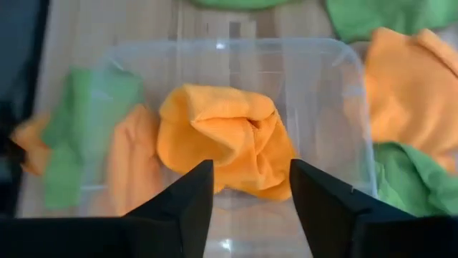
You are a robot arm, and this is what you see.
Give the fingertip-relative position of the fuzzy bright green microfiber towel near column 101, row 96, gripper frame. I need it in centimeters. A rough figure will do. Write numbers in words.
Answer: Left by fourteen centimetres, up by one centimetre, forward by thirteen centimetres.
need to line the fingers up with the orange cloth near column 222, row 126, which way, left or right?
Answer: Left.
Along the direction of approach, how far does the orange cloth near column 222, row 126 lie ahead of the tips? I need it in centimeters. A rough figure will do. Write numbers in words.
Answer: Fifteen centimetres.
